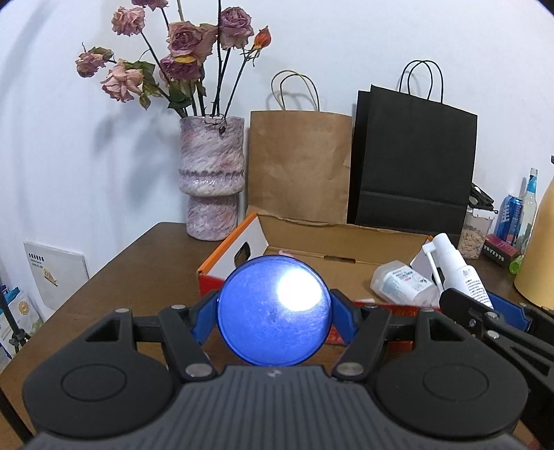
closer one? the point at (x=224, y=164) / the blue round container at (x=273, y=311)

The blue round container at (x=273, y=311).

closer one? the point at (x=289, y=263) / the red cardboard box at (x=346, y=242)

The point at (x=289, y=263).

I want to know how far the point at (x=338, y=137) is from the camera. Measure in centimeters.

About 45.5 cm.

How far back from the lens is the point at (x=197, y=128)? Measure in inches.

About 15.9 in.

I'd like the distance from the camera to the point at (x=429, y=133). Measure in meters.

About 0.393 m.

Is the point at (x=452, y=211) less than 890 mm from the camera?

Yes.

